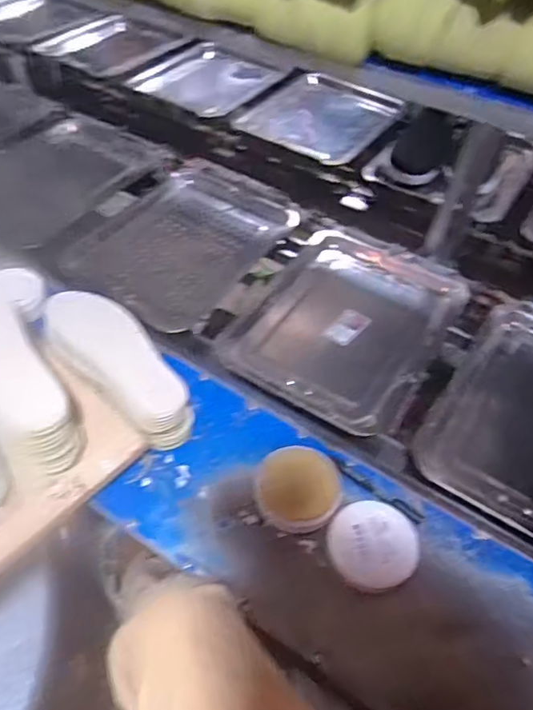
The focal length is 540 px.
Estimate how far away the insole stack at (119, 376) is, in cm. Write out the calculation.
Edge pixels: (50, 295), (192, 428)
Physical size: about 26.4 cm
Apparent size = sqrt((192 - 50)^2 + (428 - 295)^2) = 195 px
Depth = focal length * physical size / apparent size = 540 * 26.4 / 195 = 73.1 cm
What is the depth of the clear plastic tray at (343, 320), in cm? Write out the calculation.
Edge pixels: (393, 245), (299, 409)
Physical size: about 29.1 cm
Apparent size = sqrt((393 - 299)^2 + (409 - 245)^2) = 189 px
Depth = focal length * physical size / apparent size = 540 * 29.1 / 189 = 83.1 cm
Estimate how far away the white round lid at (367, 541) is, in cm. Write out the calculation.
Edge pixels: (325, 546), (420, 546)
Physical size: about 11.2 cm
Apparent size = 420 - 325 = 95 px
Depth = focal length * physical size / apparent size = 540 * 11.2 / 95 = 63.7 cm
